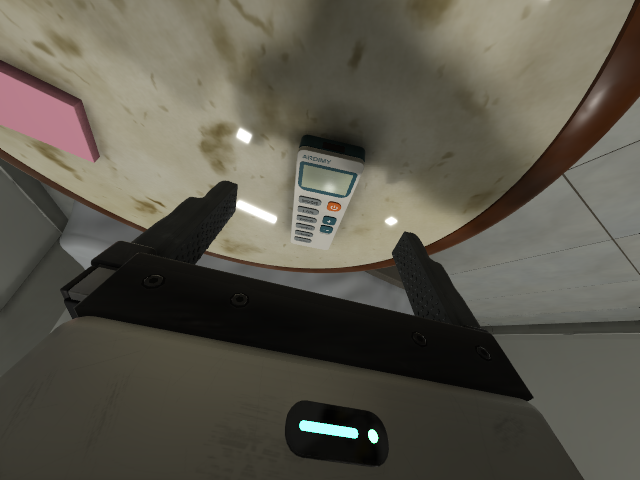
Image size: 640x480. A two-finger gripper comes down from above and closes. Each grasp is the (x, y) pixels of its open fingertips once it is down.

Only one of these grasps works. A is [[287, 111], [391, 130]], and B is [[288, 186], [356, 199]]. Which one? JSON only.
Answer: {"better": "B", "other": "misses"}

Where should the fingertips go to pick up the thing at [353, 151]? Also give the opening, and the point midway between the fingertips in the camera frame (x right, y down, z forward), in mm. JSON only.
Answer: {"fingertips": [[284, 196], [352, 211]], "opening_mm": 77, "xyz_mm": [-1, -40, 254]}

